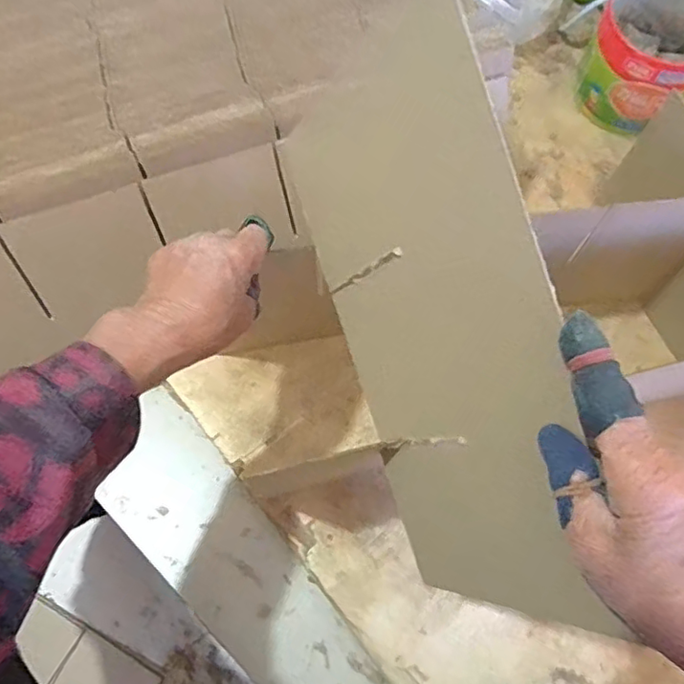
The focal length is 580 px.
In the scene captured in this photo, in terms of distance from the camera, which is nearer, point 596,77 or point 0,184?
point 0,184

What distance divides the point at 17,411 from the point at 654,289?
1.790 ft

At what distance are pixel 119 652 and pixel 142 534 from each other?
0.788ft

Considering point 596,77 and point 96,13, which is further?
point 596,77

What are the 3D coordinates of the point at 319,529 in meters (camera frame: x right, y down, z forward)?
(-0.020, 0.169, 0.513)

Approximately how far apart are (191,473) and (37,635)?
30.9 centimetres

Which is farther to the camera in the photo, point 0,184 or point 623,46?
point 623,46

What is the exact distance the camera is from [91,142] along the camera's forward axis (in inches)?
17.55

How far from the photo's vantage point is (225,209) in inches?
19.51

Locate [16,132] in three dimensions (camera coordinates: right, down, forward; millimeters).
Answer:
(-240, -154, 446)

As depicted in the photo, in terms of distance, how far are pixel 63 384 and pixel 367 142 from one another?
0.33m

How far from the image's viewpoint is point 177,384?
56.0 cm

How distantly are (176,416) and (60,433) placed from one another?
0.882ft

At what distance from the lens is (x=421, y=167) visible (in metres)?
0.52

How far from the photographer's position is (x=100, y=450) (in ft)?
1.04

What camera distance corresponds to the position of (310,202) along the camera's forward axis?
0.51 m

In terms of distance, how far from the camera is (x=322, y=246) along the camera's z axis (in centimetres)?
52.6

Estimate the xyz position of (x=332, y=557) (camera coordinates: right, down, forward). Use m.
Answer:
(-0.008, 0.191, 0.505)

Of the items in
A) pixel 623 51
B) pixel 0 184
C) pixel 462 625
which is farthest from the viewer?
pixel 623 51

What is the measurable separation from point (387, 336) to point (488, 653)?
289mm

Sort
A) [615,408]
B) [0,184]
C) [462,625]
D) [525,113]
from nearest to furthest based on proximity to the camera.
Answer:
1. [615,408]
2. [0,184]
3. [462,625]
4. [525,113]

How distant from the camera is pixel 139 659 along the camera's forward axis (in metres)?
0.65

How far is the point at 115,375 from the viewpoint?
31.5 centimetres
